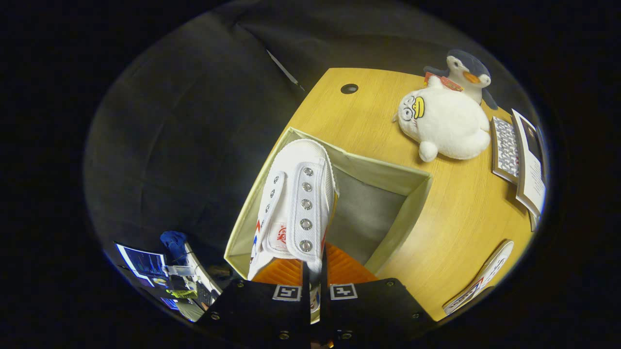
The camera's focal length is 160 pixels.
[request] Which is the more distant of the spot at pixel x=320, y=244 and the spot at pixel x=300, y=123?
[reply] spot at pixel x=300, y=123
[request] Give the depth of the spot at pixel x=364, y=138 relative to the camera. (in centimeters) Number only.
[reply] 34.5
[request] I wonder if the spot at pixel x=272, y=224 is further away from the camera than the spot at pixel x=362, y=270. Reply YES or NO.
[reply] YES
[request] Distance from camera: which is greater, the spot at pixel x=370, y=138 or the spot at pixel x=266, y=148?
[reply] spot at pixel x=266, y=148
